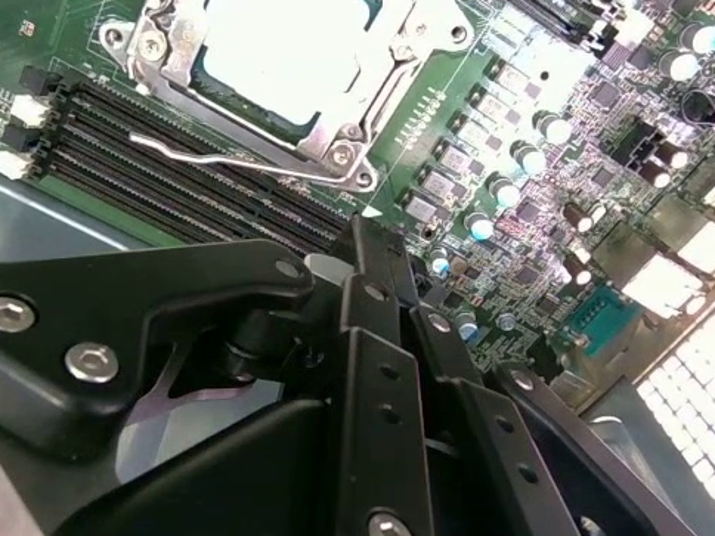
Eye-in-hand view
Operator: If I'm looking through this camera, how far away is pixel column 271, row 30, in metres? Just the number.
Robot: 0.178
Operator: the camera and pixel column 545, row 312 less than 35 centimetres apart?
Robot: Yes
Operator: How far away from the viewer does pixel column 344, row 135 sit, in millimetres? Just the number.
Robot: 199
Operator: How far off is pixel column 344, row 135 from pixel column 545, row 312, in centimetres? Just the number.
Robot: 10.9
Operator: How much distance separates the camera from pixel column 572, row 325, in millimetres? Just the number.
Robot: 241
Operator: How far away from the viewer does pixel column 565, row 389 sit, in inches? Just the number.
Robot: 8.9
